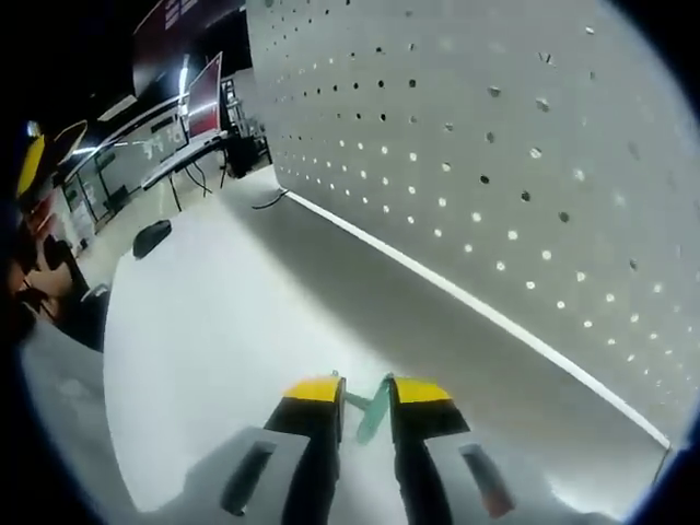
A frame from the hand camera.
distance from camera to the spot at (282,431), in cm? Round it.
around 6 centimetres

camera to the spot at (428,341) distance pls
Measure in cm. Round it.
around 16 centimetres

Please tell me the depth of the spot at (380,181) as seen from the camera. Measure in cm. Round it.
around 18 centimetres

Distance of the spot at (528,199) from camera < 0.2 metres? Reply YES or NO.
YES

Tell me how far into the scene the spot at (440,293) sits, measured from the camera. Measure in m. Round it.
around 0.19 metres

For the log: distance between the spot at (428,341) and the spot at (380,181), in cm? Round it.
around 13 centimetres

